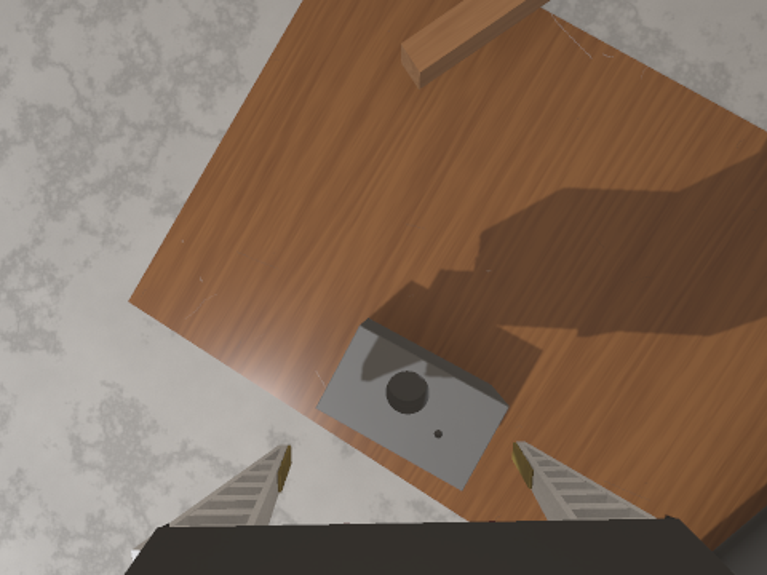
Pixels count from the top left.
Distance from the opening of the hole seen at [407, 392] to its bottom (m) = 0.020
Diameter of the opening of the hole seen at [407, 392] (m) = 0.021
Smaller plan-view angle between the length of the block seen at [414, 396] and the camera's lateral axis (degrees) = 28
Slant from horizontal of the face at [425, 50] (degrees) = 0
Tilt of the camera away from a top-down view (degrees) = 4
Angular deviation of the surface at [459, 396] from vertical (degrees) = 90
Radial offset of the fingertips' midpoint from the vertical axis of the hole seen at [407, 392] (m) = 0.012
